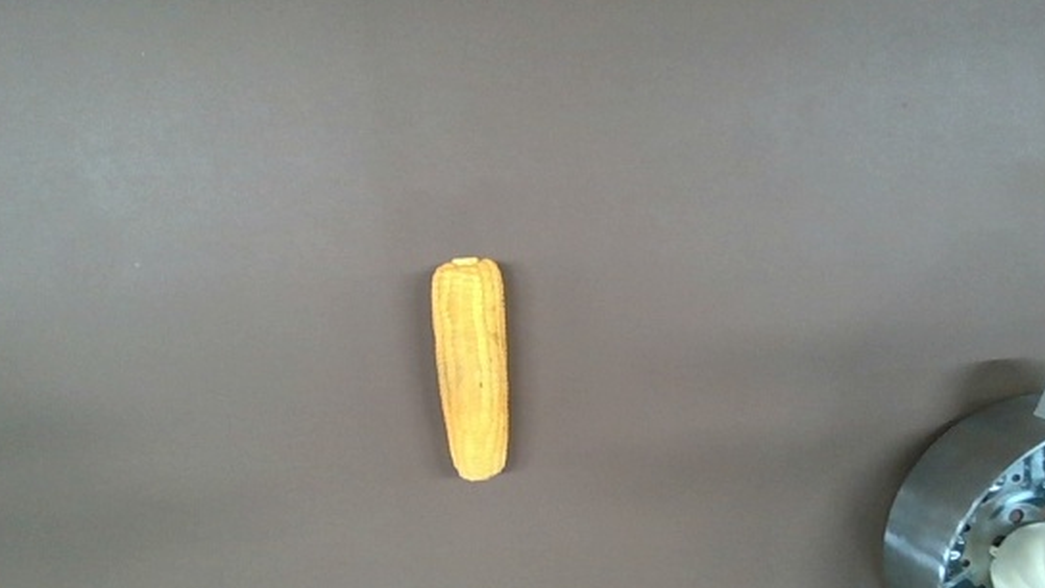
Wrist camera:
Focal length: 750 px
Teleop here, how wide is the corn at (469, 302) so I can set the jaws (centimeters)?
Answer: 4.6 centimeters
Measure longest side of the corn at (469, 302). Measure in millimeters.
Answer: 156 millimeters
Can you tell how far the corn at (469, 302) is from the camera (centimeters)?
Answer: 49.5 centimeters
